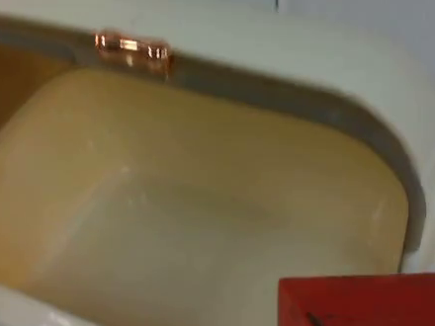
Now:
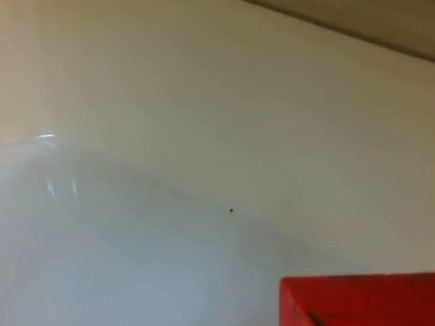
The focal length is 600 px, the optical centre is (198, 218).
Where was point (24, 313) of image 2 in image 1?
[132, 271]
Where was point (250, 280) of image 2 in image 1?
[251, 241]
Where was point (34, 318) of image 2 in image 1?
[138, 273]
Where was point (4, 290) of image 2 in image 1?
[121, 261]
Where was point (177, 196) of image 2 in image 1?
[208, 200]
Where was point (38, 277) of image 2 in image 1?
[137, 252]
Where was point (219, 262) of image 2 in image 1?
[234, 234]
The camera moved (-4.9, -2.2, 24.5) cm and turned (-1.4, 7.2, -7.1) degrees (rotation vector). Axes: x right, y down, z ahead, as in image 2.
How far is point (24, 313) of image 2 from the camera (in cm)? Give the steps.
Match in image 1: (132, 271)
Lens distortion: small
With the camera's turn undone = (132, 271) rotated by (1.4, -7.2, 7.1) degrees = (49, 244)
Parallax in y = 244 − 313 = -69 px
Pixels from centre = 244 − 218 = 26 px
Depth = (focal length × move down − pixels from centre × move ahead) ÷ parallax = (600 × (-2.2) − 26 × 24.5) ÷ (-69) = (-1320 − 637) ÷ (-69) = -1957 ÷ (-69) = 28.4 cm
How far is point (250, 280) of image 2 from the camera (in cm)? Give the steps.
Match in image 1: (251, 241)
Lens distortion: small
With the camera's turn undone = (251, 241) rotated by (1.4, -7.2, 7.1) degrees = (173, 228)
Parallax in x = 173 − 250 = -77 px
Pixels from centre = 173 − 198 = -25 px
Depth = (focal length × move right − pixels from centre × move ahead) ÷ parallax = (600 × (-4.9) − (-25) × 24.5) ÷ (-77) = (-2940 − (-612.5)) ÷ (-77) = -2327.5 ÷ (-77) = 30.2 cm
